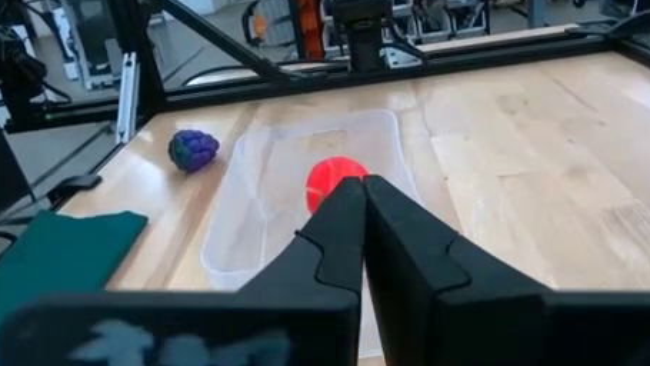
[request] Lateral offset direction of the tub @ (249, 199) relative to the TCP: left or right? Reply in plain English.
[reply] From the hand's current position, the tub @ (249, 199) is to the left.
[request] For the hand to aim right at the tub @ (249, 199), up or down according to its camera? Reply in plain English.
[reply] For the fingers to point right at the tub @ (249, 199), the wrist-cam view says move down.
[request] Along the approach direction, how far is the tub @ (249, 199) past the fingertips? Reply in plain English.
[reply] The gripper's remaining advance to be level with the tub @ (249, 199) is 30.5 cm.
